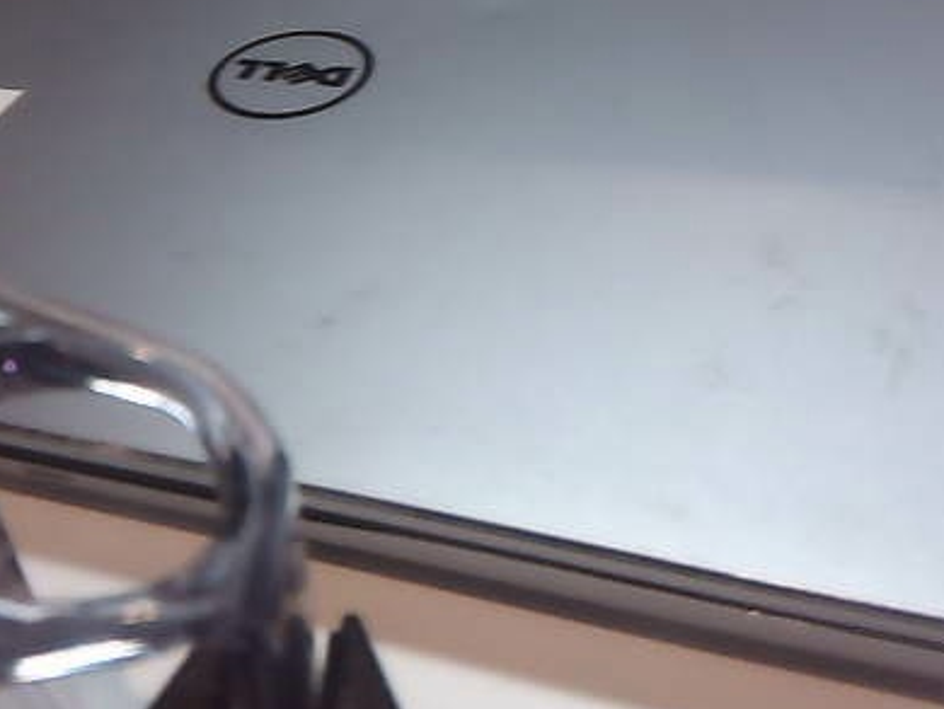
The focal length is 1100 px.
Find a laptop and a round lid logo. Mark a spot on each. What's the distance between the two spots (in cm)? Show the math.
Laptop: pixel (618, 231), depth ≈ 20.4 cm
Round lid logo: pixel (296, 73), depth ≈ 26.1 cm
Gap across the image ≈ 7.5 cm
Depth gap = 26.1 − 20.4 = 5.7 cm
Total distance = √(gap across the image² + depth gap²) = √(7.5² + 5.7²) = 9.4 cm
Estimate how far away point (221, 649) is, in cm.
8.9
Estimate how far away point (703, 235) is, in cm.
20.0
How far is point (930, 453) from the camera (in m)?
0.159
